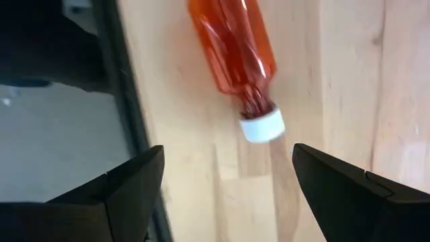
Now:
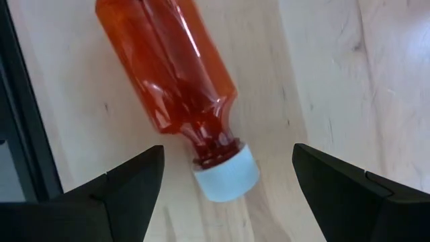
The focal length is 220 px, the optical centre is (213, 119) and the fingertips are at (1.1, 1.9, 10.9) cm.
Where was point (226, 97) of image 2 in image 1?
[269, 74]
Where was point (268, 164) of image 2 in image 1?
[291, 121]
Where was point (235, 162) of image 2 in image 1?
[268, 119]
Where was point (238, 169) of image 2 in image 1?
[270, 123]
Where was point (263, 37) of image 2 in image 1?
[302, 28]
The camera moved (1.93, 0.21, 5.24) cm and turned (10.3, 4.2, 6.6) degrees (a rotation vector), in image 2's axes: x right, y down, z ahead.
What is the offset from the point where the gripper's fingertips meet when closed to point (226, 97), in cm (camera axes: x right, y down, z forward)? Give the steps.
In image 1: (269, 74)
Lens distortion: small
With the camera's turn undone = (269, 74) rotated by (-10.3, -4.2, -6.6) degrees = (248, 109)
Shift in x = 248 - 226 = 22 px
Pixels from centre = 248 - 213 = 35 px
Depth = (focal length * move right - pixels from centre * move ahead) / shift = (220 * 1.93 - 35 * 5.24) / 22 = (424.6 - 183.4) / 22 = 241.2 / 22 = 11.0 cm
Right of the camera = (x - centre x) * depth / focal length = (226 - 213) * 11.0 / 220 = 0.7 cm
Down from the camera = (y - centre y) * depth / focal length = (97 - 119) * 11.0 / 220 = -1.1 cm
Offset = (right, down, depth) - fingertips = (0.7, -1.1, 11.0) - (1.1, 1.9, 10.9) = (-0.4, -3.0, 0.1) cm
Would closing now pinch that exact spot? no
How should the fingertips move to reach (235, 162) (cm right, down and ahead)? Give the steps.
In image 1: (268, 119)
Lens distortion: small
With the camera's turn undone = (268, 119) rotated by (-10.3, -4.2, -6.6) degrees = (254, 153)
Shift in x = 254 - 235 = 19 px
Pixels from centre = 254 - 213 = 41 px
Depth = (focal length * move right - pixels from centre * move ahead) / shift = (220 * 1.93 - 41 * 5.24) / 19 = (424.6 - 214.84) / 19 = 209.76 / 19 = 11.0 cm
Right of the camera = (x - centre x) * depth / focal length = (235 - 213) * 11.0 / 220 = 1.1 cm
Down from the camera = (y - centre y) * depth / focal length = (162 - 119) * 11.0 / 220 = 2.1 cm
Offset = (right, down, depth) - fingertips = (1.1, 2.1, 11.0) - (1.1, 1.9, 10.9) = (0.0, 0.2, 0.1) cm
Would closing now pinch that exact spot? yes
